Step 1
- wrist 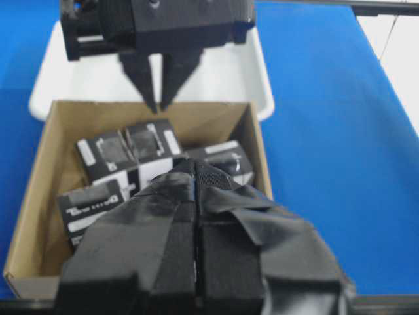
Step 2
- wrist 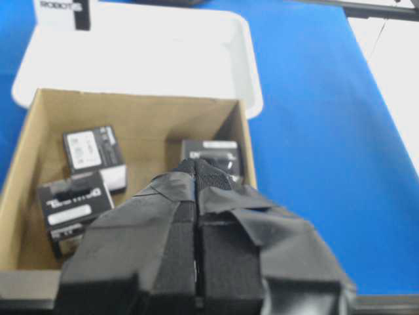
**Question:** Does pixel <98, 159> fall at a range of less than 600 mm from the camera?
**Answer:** Yes.

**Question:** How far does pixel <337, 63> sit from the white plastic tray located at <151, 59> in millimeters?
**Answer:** 261 mm.

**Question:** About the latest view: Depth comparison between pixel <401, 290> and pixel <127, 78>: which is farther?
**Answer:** Pixel <127, 78>.

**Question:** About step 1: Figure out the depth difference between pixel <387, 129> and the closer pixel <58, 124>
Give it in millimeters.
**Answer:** 81 mm.

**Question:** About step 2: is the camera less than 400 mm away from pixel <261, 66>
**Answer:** No.

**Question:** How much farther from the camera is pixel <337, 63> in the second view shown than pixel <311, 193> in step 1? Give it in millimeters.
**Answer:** 159 mm.

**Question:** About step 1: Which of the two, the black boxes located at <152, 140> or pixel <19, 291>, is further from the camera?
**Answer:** The black boxes located at <152, 140>.

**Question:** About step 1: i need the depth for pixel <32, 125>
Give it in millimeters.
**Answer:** 473 mm.

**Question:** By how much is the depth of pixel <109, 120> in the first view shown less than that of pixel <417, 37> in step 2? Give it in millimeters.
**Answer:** 307 mm.

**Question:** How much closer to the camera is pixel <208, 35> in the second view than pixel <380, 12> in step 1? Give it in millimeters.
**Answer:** 124 mm.

